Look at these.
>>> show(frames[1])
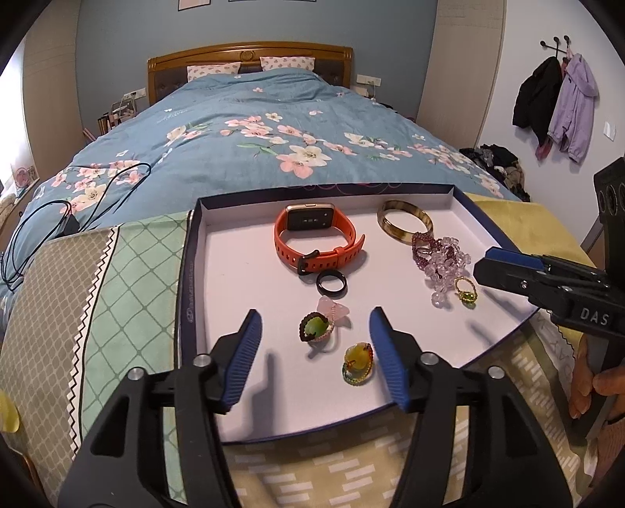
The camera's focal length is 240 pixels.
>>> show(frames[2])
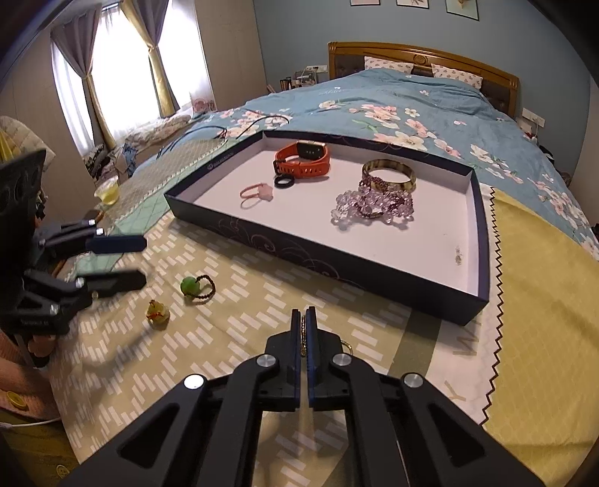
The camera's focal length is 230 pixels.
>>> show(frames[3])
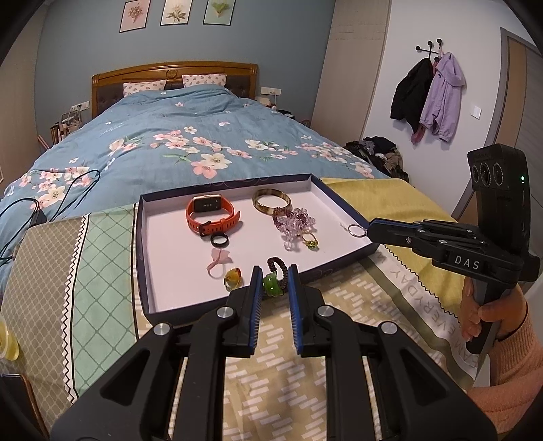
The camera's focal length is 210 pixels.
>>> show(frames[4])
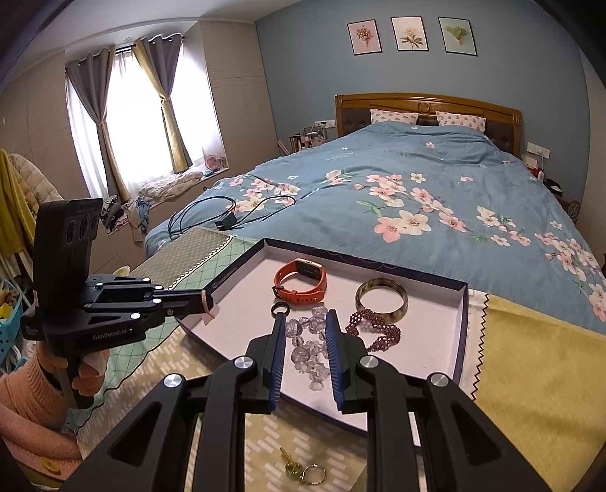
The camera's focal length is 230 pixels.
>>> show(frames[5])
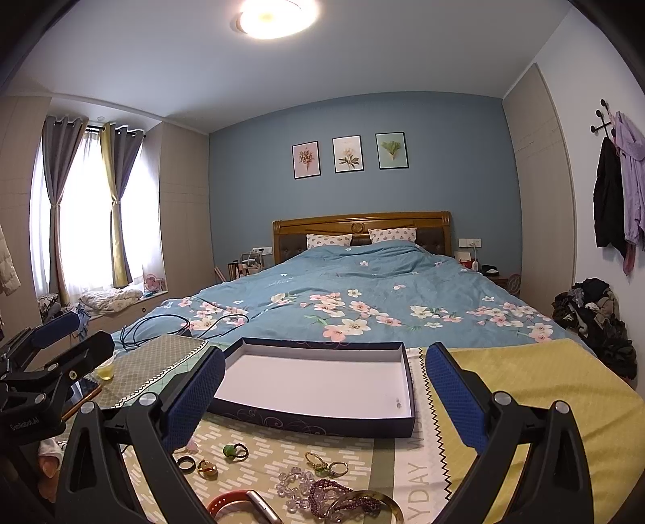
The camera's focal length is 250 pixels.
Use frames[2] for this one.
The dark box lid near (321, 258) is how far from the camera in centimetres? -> 15 cm
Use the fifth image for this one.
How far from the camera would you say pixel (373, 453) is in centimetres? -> 21 cm
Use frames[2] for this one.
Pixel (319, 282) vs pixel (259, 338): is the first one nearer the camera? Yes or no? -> no
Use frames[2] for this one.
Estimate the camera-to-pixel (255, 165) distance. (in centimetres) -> 29 cm
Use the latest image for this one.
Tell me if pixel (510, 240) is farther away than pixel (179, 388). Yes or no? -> yes
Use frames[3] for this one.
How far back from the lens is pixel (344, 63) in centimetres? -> 181 cm
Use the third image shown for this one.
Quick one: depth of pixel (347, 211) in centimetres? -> 32 cm
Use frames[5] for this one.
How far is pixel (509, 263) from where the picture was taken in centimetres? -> 207 cm
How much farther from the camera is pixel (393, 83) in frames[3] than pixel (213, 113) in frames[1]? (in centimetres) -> 73 cm
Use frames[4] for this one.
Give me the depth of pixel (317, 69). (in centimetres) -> 186 cm
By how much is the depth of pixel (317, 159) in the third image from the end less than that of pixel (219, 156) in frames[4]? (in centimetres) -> 152 cm
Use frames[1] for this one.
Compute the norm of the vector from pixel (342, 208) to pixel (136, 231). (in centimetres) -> 21 cm
